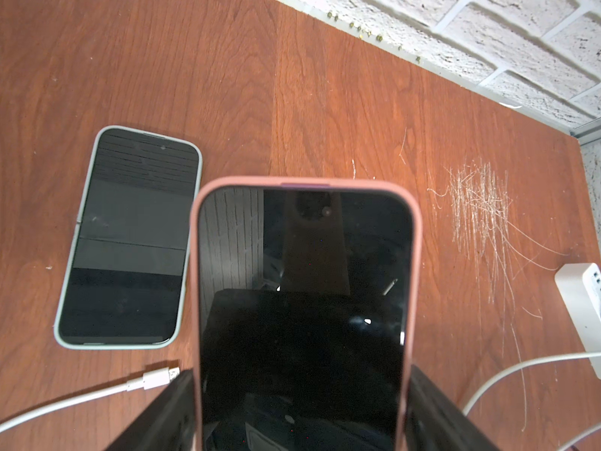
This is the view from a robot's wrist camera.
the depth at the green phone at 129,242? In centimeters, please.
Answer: 18.4 centimeters
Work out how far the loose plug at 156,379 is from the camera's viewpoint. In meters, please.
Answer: 0.178 meters
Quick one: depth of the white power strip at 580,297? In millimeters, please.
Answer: 348 millimeters
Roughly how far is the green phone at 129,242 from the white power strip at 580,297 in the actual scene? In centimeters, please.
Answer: 54.7 centimeters
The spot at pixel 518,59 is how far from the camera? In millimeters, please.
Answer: 373 millimeters
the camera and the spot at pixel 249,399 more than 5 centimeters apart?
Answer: yes
